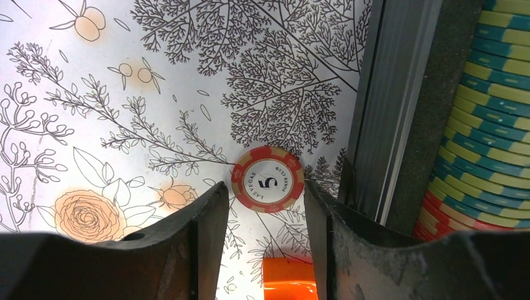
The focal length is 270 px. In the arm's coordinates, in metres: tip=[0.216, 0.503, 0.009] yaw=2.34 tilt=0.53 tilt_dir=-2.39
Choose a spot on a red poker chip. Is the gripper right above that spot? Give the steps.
Red poker chip: at (267, 172)
Where the gripper would land: (266, 185)
Error right in the picture ≈ 0.001 m
Error up in the picture ≈ 0.009 m
Picture right, in the arm's axes = (cos(yaw), sin(yaw)) = (cos(2.34), sin(2.34)) = (-0.696, 0.718)
Picture up, in the arm's axes = (-sin(yaw), cos(yaw)) = (-0.718, -0.696)
Move = error right × picture right + error up × picture up = 0.001 × (-0.696, 0.718) + 0.009 × (-0.718, -0.696) = (-0.007, -0.006) m
Target = tip + move = (0.216, 0.503) + (-0.007, -0.006) = (0.209, 0.497) m
Distance to move = √((-0.007)² + (-0.006)²) = 0.009 m
Lined up (within 0.02 m)? 0.009 < 0.02, so yes
